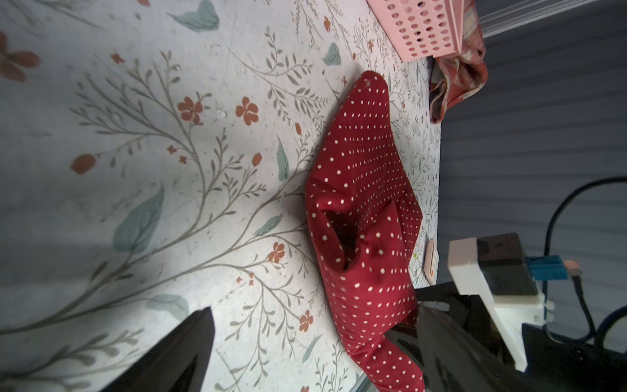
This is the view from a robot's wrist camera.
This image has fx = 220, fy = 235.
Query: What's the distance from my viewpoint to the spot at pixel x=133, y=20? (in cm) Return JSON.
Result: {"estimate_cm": 9.6}
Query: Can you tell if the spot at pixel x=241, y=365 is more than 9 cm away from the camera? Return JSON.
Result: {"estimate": true}
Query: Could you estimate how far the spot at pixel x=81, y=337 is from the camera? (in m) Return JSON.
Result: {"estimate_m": 0.087}
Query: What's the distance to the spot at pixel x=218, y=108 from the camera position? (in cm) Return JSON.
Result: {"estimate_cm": 12.7}
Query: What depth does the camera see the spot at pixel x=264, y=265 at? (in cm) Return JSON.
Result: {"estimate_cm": 15.7}
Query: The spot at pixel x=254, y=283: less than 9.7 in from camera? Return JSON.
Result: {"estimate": true}
